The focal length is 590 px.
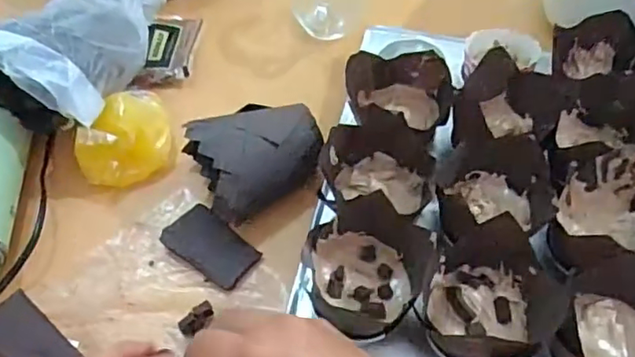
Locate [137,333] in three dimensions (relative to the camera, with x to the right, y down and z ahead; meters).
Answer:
(-0.121, 0.104, 0.398)

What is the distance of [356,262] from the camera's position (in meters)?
0.385

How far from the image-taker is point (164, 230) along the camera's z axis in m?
0.445

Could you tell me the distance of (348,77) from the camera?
0.438m

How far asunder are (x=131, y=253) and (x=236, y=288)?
84mm

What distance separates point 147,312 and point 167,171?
12.5 cm

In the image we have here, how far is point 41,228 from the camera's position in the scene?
1.428 feet

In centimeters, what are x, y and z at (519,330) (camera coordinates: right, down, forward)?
(12.2, 9.1, 35.5)

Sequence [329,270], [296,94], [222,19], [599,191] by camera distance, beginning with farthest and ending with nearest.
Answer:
[222,19]
[296,94]
[599,191]
[329,270]

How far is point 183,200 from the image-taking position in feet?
1.522

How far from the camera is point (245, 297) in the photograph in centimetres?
41.7

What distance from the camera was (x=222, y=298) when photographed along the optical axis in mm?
417

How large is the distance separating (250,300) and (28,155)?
8.57 inches

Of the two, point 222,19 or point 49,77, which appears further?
point 222,19

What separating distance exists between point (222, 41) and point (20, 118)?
0.200 m

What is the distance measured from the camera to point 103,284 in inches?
16.40

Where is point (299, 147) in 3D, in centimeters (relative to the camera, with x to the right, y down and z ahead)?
(-1.3, -2.3, 44.6)

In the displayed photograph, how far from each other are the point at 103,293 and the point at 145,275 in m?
0.031

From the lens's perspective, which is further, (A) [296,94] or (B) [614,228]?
(A) [296,94]

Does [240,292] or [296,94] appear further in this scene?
[296,94]

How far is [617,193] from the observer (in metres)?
0.411

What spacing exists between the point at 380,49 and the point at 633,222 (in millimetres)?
255

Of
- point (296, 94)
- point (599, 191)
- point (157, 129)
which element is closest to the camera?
point (599, 191)
